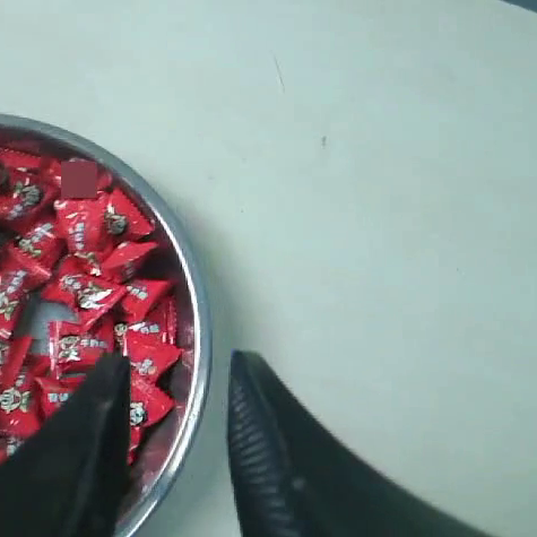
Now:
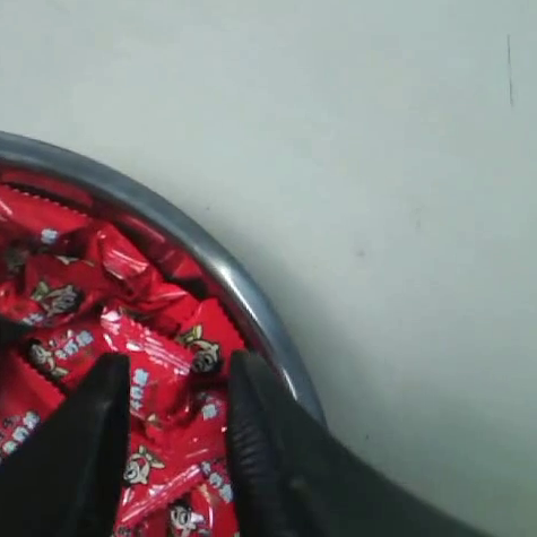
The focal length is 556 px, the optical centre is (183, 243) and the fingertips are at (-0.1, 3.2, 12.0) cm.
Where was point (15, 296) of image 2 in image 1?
[5, 198]
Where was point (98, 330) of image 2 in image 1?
[55, 220]
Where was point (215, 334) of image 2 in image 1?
[122, 209]
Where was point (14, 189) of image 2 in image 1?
out of view
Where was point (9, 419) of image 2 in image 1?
[8, 274]
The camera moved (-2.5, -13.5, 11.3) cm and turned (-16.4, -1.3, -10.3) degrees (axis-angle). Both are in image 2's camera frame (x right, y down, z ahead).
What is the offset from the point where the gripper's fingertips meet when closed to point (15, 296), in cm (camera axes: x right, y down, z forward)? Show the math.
In image 1: (5, 198)
Lens distortion: small
With the camera's turn undone = (5, 198) rotated by (16.4, 1.3, 10.3) degrees = (32, -2)
Disparity in y = -2 - 296 = -298 px
Pixels from centre = -2 - 243 = -245 px
Depth = (focal length × move down - pixels from centre × move ahead) / disparity = (556 × (-13.5) - (-245) × 11.3) / (-298) = (-7506 - (-2768.5)) / (-298) = -4737.5 / (-298) = 15.9 cm
Right of the camera = (x - centre x) × depth / focal length = (15 - 183) × 15.9 / 556 = -4.8 cm
Down from the camera = (y - centre y) × depth / focal length = (296 - 243) × 15.9 / 556 = 1.5 cm
From the fingertips = (right, down, depth) - fingertips = (-4.8, 1.5, 15.9) - (-0.1, 3.2, 12.0) = (-4.7, -1.7, 3.9) cm
Is that point where the fingertips would close? no
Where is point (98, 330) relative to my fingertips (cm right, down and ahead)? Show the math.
In image 1: (55, 220)
Lens distortion: small
With the camera's turn undone = (55, 220) rotated by (16.4, 1.3, 10.3) degrees = (82, 32)
Disparity in y = 32 - 330 = -298 px
Pixels from centre = 32 - 243 = -211 px
Depth = (focal length × move down - pixels from centre × move ahead) / disparity = (556 × (-13.5) - (-211) × 11.3) / (-298) = (-7506 - (-2384.3)) / (-298) = -5121.7 / (-298) = 17.2 cm
Right of the camera = (x - centre x) × depth / focal length = (98 - 183) × 17.2 / 556 = -2.6 cm
Down from the camera = (y - centre y) × depth / focal length = (330 - 243) × 17.2 / 556 = 2.7 cm
From the fingertips = (right, down, depth) - fingertips = (-2.6, 2.7, 17.2) - (-0.1, 3.2, 12.0) = (-2.5, -0.5, 5.2) cm
Is that point where the fingertips would close? no
